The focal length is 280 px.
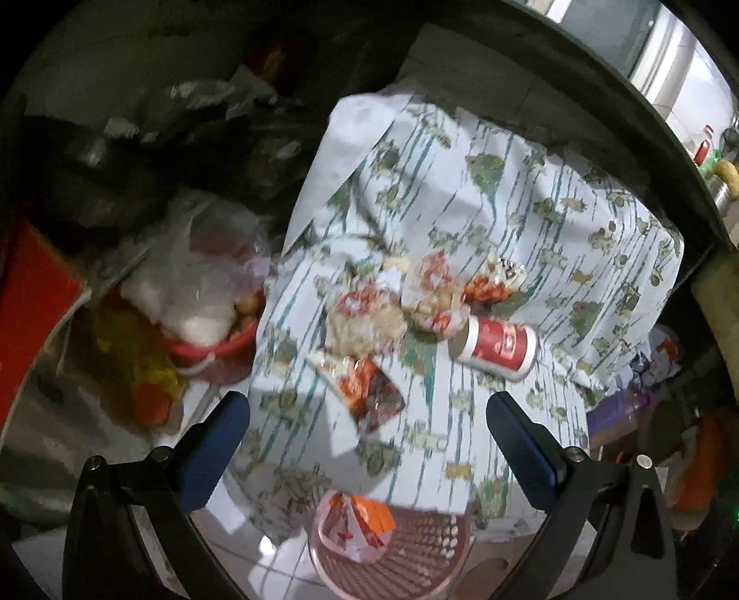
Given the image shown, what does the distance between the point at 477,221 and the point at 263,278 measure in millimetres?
343

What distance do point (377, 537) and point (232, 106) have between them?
763 mm

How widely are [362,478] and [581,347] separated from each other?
1.449 ft

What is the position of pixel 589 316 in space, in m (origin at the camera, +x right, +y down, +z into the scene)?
(0.369, 0.009, 0.370)

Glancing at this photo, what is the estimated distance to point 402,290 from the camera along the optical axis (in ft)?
1.089

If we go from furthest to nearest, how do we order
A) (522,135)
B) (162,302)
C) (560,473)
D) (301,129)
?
1. (522,135)
2. (162,302)
3. (301,129)
4. (560,473)

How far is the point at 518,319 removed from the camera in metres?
0.438

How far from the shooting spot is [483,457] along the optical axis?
29.4cm

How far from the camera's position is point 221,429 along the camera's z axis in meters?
0.082

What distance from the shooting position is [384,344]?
0.306 meters

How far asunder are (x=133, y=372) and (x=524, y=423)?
20.74 inches

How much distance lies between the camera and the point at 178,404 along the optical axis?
1.376 feet

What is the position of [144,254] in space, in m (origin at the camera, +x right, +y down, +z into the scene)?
(-0.319, -0.080, 0.304)

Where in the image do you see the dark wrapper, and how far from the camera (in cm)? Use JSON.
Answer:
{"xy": [370, 392], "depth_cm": 29.3}

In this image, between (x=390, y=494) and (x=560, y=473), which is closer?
(x=560, y=473)

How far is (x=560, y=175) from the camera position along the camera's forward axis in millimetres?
336

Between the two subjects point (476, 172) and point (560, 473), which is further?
point (476, 172)

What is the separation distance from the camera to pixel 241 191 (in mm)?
377
